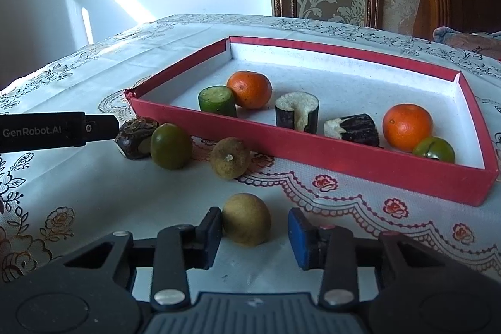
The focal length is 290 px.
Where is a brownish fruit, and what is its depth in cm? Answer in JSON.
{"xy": [230, 157], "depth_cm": 19.4}
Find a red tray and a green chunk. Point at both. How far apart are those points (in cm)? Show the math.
Red tray: at (340, 153), depth ≈ 18.6 cm
Green chunk: at (217, 100), depth ≈ 24.6 cm
Offset across the image ≈ 9.9 cm
Depth offset = 24.6 - 18.6 = 6.0 cm
Distance = √(offset across the image² + depth offset²) = √(9.9² + 6.0²) = 11.6 cm
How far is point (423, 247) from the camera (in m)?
0.071
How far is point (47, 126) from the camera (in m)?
0.124
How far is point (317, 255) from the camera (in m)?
0.094
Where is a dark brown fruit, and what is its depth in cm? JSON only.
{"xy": [135, 138], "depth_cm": 22.1}
